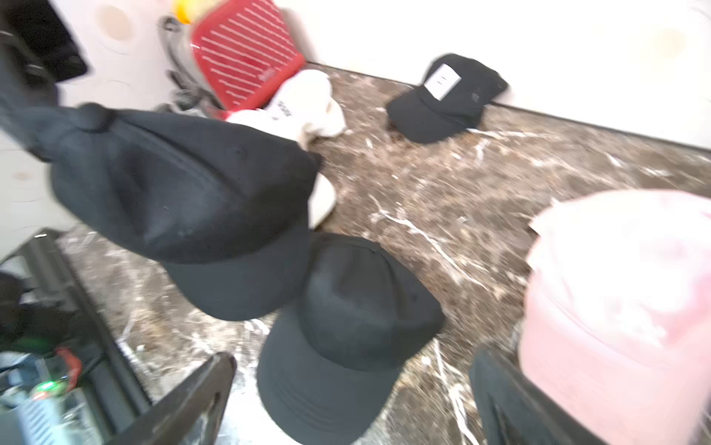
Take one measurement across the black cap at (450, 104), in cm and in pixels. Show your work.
Actual size ≈ 13.4 cm
Edge pixels: (425, 77), (471, 127)
Apparent size = √((471 − 425)² + (127 − 77)²) = 68 px
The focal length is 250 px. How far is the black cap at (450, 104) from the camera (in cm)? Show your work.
Depth = focal length × actual size ÷ apparent size = 250 × 13.4 ÷ 68 = 49.3 cm
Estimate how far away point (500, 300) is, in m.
0.320
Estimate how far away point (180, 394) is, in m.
0.070
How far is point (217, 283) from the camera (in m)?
0.186
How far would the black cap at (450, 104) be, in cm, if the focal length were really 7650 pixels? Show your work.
Depth = focal length × actual size ÷ apparent size = 7650 × 13.4 ÷ 68 = 1507.5 cm
